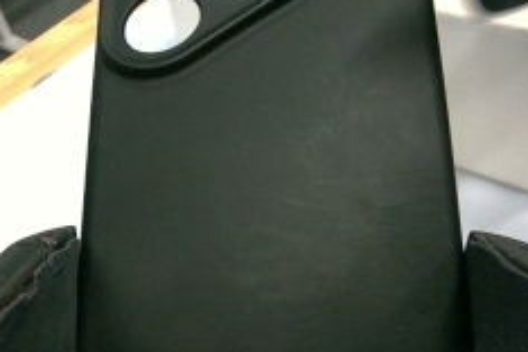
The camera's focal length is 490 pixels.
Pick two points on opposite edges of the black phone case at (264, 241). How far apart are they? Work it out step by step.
Actual size ≈ 6.7 cm
Edges: (84, 241), (461, 241)
Apparent size = 461 - 84 = 377 px
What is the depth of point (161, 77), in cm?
9.8
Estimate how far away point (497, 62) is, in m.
0.223
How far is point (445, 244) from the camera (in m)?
0.085
